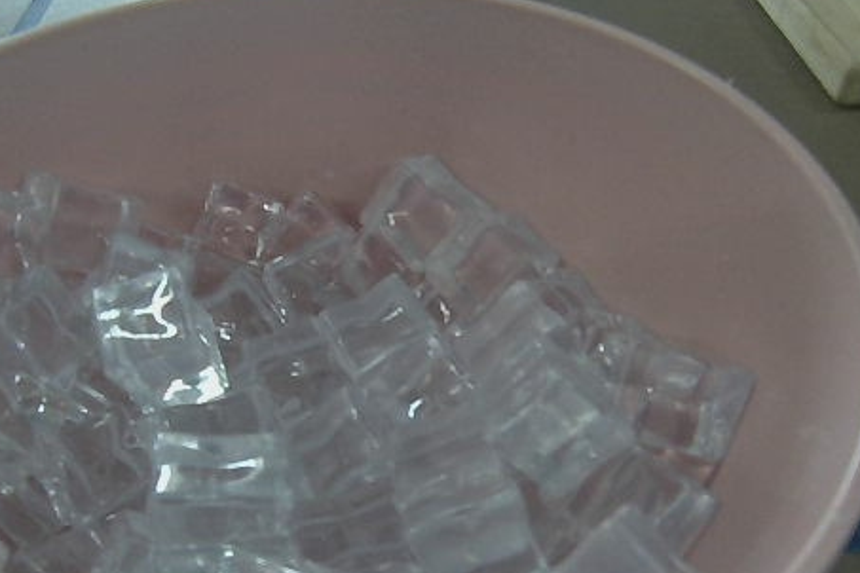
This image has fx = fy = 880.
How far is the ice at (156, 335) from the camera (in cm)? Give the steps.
Physical size ~ 2.8 cm
Edge pixels: (143, 276), (172, 403)
Size in pixels = sqrt((172 - 143)**2 + (403 - 276)**2) = 130 px
Distance from the camera = focal length * physical size / size in pixels = 880 * 2.8 / 130 = 19.0 cm
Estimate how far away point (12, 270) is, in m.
0.20
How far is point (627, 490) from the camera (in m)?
0.17
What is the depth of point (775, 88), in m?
0.36
